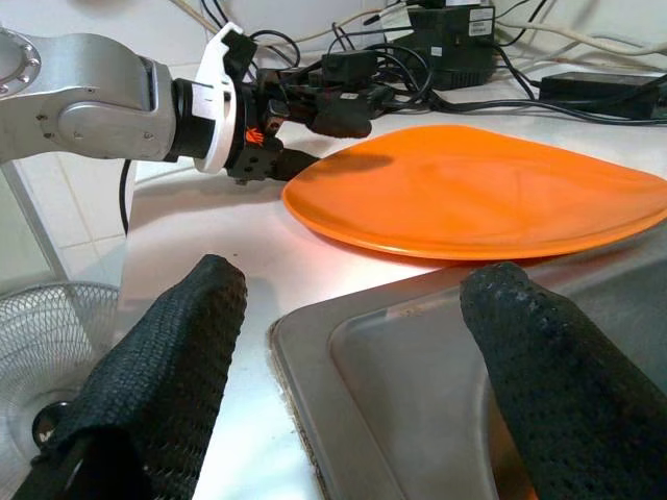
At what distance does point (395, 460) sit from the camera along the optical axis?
129mm

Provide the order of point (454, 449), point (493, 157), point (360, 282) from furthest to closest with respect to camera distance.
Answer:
point (493, 157)
point (360, 282)
point (454, 449)

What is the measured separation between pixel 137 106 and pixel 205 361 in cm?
21.0

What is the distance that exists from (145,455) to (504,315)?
0.223 ft

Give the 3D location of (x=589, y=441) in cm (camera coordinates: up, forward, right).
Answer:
(-3.0, 6.2, 3.8)

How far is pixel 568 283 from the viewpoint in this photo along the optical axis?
0.696ft

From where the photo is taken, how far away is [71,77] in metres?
0.22

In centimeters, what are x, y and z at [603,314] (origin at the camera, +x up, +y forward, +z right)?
(-3.9, 22.7, 14.8)

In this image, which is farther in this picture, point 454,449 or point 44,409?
point 44,409

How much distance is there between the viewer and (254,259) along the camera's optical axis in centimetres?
24.7

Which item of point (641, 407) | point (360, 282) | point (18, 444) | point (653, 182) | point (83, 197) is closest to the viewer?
point (641, 407)

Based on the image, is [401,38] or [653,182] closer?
[653,182]

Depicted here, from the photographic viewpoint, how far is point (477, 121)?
1.583 ft

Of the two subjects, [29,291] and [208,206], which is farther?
[29,291]

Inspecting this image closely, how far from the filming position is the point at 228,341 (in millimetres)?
87

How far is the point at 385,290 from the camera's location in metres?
0.21

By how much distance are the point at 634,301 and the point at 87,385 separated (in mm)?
269

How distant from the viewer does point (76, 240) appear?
78.0cm

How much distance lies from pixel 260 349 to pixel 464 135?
27.7cm

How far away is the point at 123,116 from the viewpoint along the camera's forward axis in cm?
23.2

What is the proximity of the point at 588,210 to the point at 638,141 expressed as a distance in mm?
198

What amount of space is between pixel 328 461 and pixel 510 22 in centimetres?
68.4

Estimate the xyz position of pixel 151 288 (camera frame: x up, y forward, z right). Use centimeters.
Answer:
(-2.5, 23.1, -10.2)
